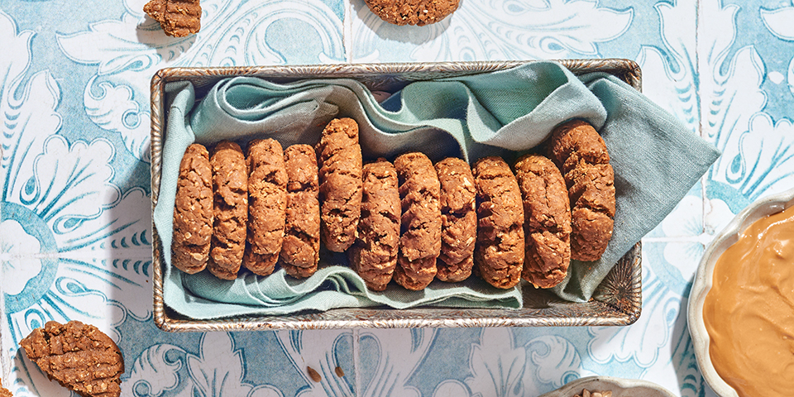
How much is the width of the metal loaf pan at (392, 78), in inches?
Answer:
~4.9 inches.
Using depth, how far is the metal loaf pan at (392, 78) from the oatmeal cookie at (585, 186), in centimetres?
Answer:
~10.2 centimetres.
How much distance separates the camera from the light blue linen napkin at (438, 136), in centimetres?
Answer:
~30.7 centimetres.
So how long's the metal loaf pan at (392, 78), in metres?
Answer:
~0.232 metres.
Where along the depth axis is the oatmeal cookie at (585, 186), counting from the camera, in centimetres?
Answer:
~28.4 centimetres.
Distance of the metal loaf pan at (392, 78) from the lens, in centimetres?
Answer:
~29.8 centimetres.
